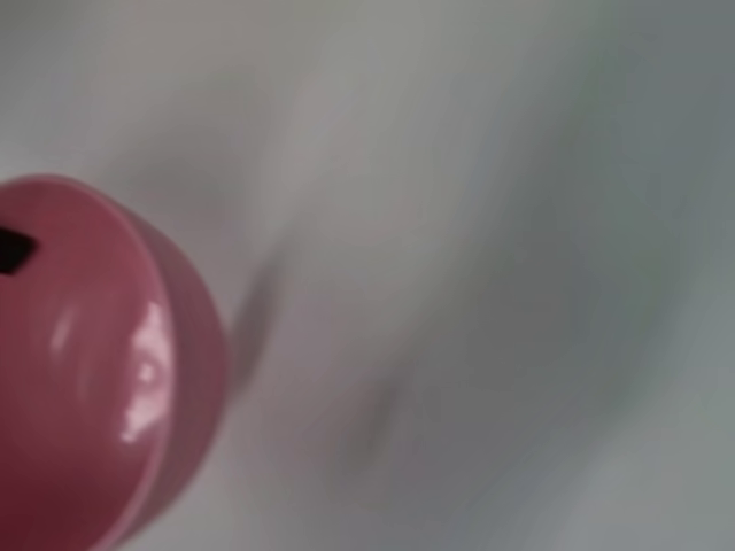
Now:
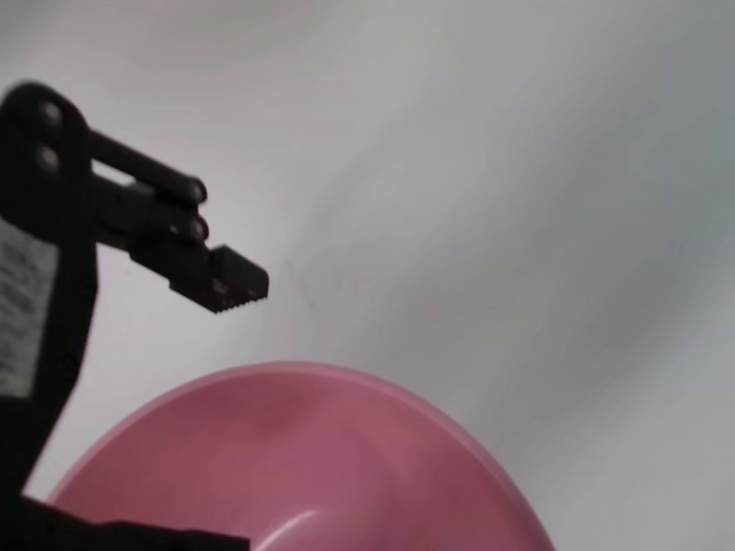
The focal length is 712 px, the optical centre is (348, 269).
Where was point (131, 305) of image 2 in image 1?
out of view
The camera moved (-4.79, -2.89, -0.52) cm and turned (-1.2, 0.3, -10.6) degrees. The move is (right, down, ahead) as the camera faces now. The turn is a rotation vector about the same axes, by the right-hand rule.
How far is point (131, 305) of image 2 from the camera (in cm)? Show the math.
Same point in image 1: out of view, so can't triangulate
Depth ≈ 15.1 cm
